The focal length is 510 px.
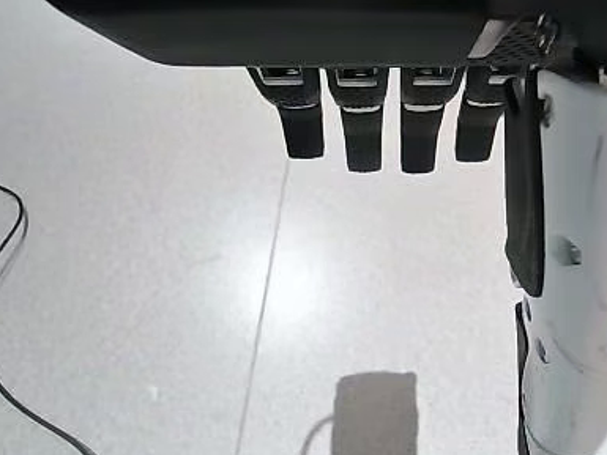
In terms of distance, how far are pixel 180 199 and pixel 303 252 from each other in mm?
182

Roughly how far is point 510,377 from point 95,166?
592 millimetres

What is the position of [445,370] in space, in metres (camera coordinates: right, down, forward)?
(0.153, 0.155, 0.535)

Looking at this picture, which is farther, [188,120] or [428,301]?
[188,120]

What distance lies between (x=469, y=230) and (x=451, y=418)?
0.235m

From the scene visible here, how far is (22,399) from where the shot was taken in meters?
0.567

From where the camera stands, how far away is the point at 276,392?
544mm

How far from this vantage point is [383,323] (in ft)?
1.883

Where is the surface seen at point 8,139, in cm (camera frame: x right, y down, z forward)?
(-39.7, -12.3, 77.8)

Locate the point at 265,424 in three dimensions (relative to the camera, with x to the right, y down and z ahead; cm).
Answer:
(-3.4, 19.5, 52.7)

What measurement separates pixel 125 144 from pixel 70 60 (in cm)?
22.2

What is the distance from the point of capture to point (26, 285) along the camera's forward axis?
2.109 feet

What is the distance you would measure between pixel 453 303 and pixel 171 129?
47.0cm

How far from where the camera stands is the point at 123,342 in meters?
0.592

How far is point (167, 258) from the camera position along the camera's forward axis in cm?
64.8

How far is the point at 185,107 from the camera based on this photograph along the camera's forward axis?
797 millimetres

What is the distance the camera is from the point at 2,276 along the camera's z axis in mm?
652

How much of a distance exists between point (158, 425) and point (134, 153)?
1.227ft

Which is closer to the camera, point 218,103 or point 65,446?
point 65,446

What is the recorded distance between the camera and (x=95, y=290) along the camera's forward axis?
0.631 metres

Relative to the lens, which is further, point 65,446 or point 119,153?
point 119,153
